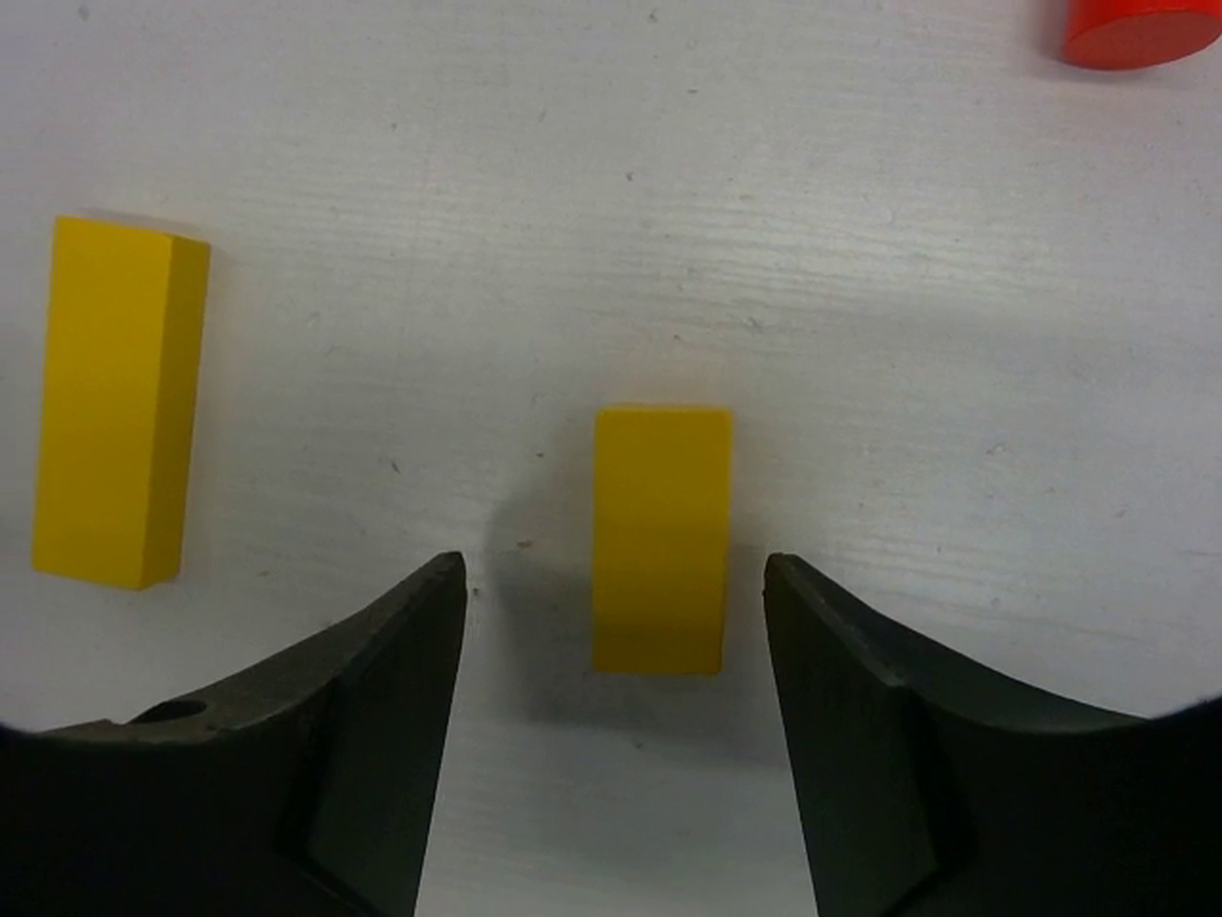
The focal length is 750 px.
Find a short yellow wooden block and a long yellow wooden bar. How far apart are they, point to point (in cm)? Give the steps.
Short yellow wooden block: pixel (659, 535), depth ≈ 13.6 cm
Long yellow wooden bar: pixel (119, 423), depth ≈ 15.0 cm
Difference across the image ≈ 11.0 cm
Depth difference = 15.0 - 13.6 = 1.4 cm
Total distance = sqrt(difference across the image^2 + depth difference^2) = sqrt(11.0^2 + 1.4^2) = 11.1 cm
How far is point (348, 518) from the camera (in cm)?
16.0
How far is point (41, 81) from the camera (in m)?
0.15
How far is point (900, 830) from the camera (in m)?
0.08
